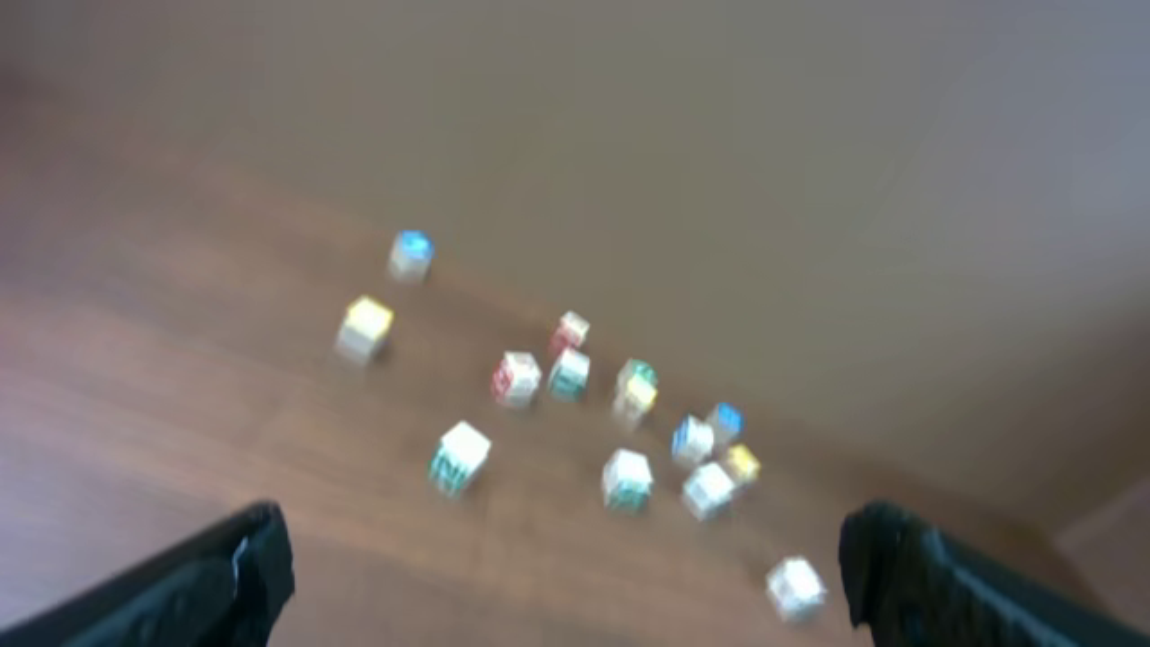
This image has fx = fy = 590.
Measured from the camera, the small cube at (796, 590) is 48 cm away.
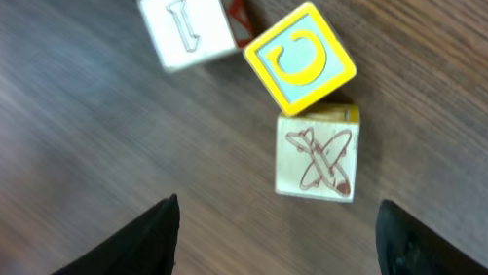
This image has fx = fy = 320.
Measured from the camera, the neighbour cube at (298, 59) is 11 cm away.
